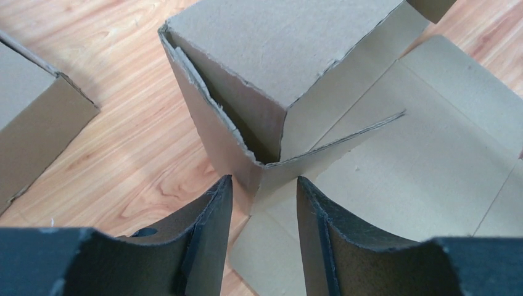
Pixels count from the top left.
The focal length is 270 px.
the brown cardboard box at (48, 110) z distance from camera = 21.5 cm
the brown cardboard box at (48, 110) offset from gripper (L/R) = Left by 17.7 cm
